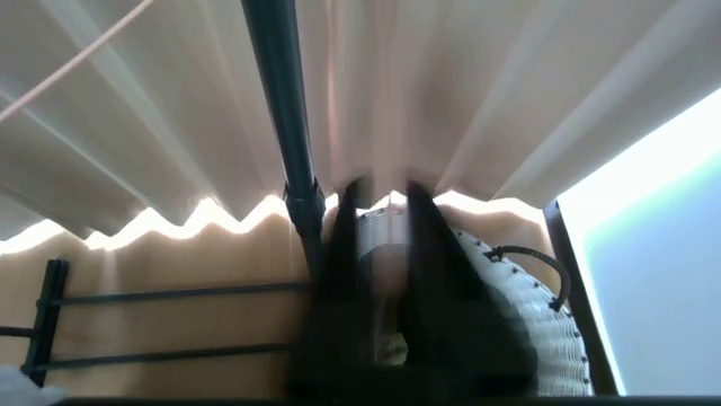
[request] Work out which of the spot at pixel (208, 129) and the spot at pixel (148, 250) is closer to the camera.
[reply] spot at pixel (208, 129)
[request] I want the one farther from the camera, the spot at pixel (598, 219) or the spot at pixel (390, 34).
[reply] spot at pixel (598, 219)
[request] From the viewpoint of this shot, is the spot at pixel (169, 184) under 82 inches away?
[reply] yes
[request] At what distance from the camera does the spot at pixel (685, 227) appear in inches? Digits only.
[reply] 29.6
[request] depth from camera for the spot at pixel (230, 224)
Use inches. Digits only.
[reply] 40.9
